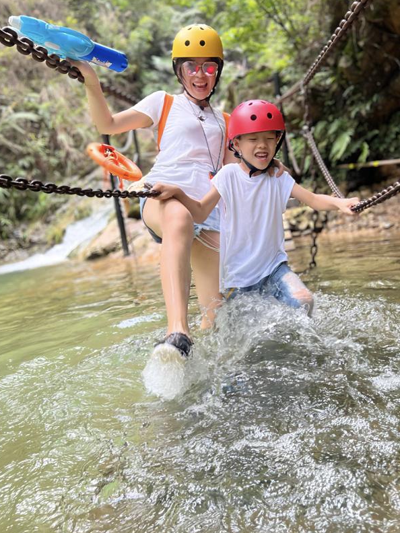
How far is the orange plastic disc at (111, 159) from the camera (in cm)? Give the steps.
Opposite edges: (89, 144), (138, 180)
Physical size ≈ 32.7 cm
Apparent size = √((138 - 89)² + (180 - 144)²) = 61 px
Focal length ≈ 460 px
Distance = focal length × physical size / apparent size = 460 × 32.7 / 61 = 246.6 cm
